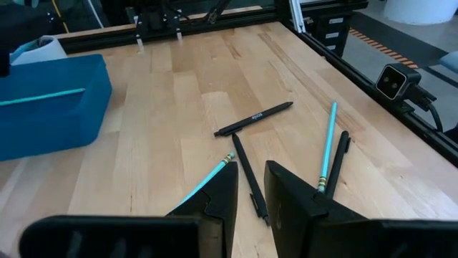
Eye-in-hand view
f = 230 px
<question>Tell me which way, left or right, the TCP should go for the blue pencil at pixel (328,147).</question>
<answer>right</answer>
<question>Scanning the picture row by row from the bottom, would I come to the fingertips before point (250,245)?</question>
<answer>no</answer>
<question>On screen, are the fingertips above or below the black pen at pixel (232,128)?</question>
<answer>below</answer>
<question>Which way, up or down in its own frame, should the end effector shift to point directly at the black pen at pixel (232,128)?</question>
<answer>down</answer>
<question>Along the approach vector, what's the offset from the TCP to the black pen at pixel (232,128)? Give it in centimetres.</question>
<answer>around 23.3 centimetres</answer>
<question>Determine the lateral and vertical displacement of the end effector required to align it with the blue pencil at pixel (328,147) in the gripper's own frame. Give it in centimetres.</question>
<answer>12.0 centimetres right, 7.1 centimetres down</answer>
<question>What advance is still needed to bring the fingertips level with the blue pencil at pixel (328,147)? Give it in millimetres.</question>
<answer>around 189 millimetres</answer>
